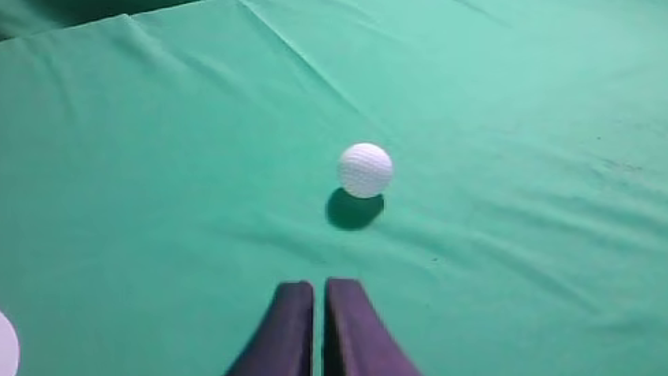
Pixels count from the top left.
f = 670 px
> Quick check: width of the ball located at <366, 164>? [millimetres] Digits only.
38
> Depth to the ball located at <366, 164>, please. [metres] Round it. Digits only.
0.48
